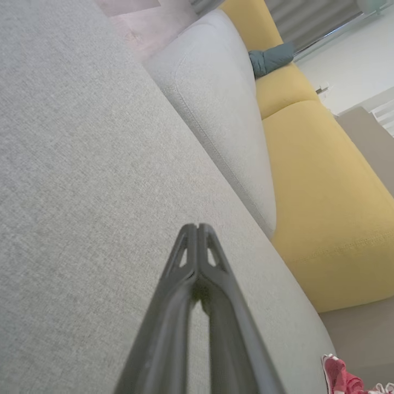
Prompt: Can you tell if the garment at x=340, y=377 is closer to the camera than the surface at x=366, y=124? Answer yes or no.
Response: yes

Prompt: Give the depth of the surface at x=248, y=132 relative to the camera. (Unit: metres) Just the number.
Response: 0.856

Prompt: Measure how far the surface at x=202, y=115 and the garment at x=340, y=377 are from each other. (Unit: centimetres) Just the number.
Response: 58.5

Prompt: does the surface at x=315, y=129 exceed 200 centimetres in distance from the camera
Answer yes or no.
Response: no

